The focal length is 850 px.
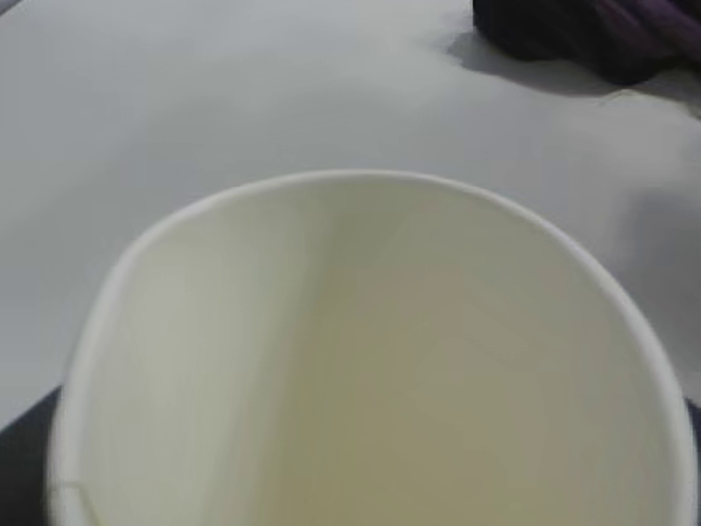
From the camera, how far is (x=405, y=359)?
0.442 ft

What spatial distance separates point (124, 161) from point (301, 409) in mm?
210

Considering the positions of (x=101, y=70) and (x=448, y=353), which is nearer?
(x=448, y=353)

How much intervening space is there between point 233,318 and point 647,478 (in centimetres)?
5.9

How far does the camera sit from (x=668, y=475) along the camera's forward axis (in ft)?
0.30

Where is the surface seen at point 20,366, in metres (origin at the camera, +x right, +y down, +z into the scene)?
(-0.104, 0.033, 0.276)

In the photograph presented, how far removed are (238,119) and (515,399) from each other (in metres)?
0.23

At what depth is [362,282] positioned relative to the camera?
0.422 feet

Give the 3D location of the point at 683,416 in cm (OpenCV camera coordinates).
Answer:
(3.8, 1.8, 9.9)

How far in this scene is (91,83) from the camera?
351 mm

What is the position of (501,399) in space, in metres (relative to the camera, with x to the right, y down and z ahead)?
(0.023, 0.020, 0.128)

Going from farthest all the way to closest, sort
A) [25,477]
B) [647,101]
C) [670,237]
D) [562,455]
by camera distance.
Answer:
[647,101], [670,237], [562,455], [25,477]

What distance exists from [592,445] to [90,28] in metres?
0.32

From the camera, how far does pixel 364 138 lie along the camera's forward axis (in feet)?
1.08

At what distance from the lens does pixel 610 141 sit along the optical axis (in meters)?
0.33

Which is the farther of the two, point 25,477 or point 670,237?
point 670,237

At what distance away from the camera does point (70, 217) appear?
310 mm

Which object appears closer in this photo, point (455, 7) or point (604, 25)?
point (604, 25)

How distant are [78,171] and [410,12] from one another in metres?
0.16

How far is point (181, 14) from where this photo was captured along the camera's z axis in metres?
0.38

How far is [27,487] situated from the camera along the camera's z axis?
0.285ft

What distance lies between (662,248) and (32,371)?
212 mm

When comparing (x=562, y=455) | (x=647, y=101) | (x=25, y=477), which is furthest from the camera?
(x=647, y=101)
